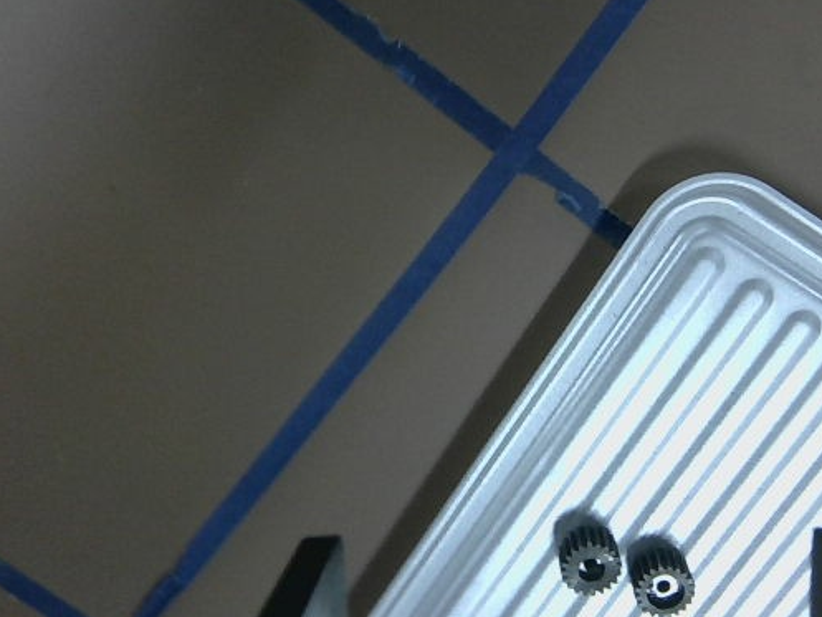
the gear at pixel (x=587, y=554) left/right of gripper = right
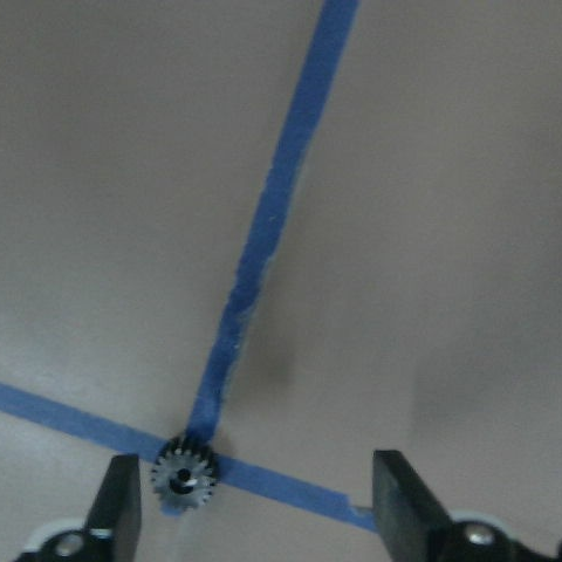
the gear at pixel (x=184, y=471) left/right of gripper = left
